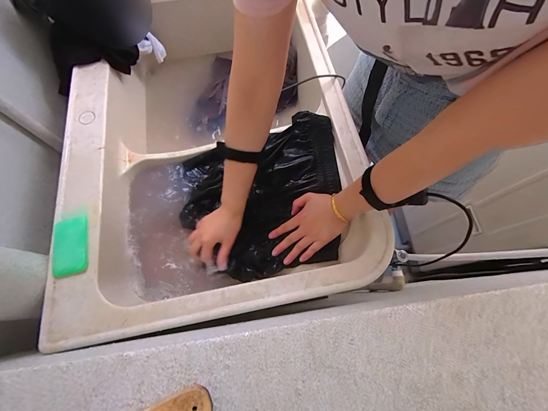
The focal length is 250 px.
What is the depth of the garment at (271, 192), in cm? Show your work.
Edge pixels: (297, 112), (296, 267)
Actual size ~ 31.8 cm
Apparent size = sqrt((297 - 296)**2 + (267 - 112)**2) = 155 px
Distance = focal length * actual size / apparent size = 250 * 31.8 / 155 = 51.3 cm
